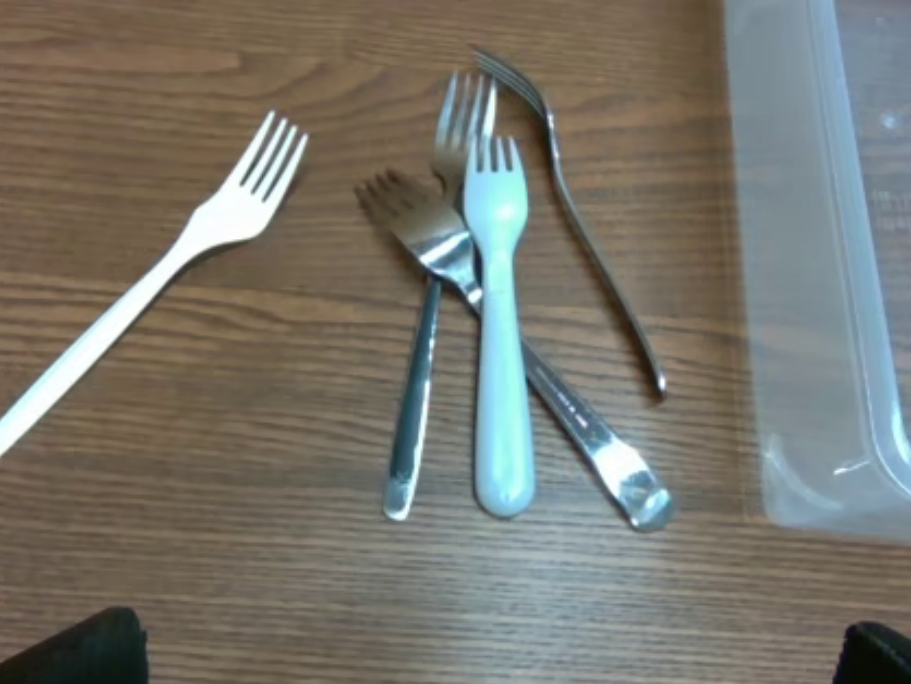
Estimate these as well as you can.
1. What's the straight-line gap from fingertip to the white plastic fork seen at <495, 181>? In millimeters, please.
About 225 millimeters from the white plastic fork seen at <495, 181>.
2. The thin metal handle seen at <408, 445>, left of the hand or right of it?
It's left for the thin metal handle seen at <408, 445>.
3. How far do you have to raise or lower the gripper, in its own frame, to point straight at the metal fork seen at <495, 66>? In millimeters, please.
The up/down offset of the metal fork seen at <495, 66> from the tool axis, in the gripper's own frame, is 64 millimeters up.
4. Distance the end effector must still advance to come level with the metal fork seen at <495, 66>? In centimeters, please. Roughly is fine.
Approx. 30 centimeters.
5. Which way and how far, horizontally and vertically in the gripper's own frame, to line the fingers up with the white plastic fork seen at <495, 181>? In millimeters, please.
Aligning the claw with the white plastic fork seen at <495, 181> in the end effector's frame takes 1 millimeter right and 23 millimeters up.
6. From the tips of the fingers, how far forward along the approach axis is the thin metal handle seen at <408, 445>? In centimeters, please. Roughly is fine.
16 centimeters.
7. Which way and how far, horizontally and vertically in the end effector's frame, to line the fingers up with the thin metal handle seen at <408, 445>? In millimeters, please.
The sideways and vertical offset from the gripper's axis to the thin metal handle seen at <408, 445> is 32 millimeters left and 63 millimeters down.
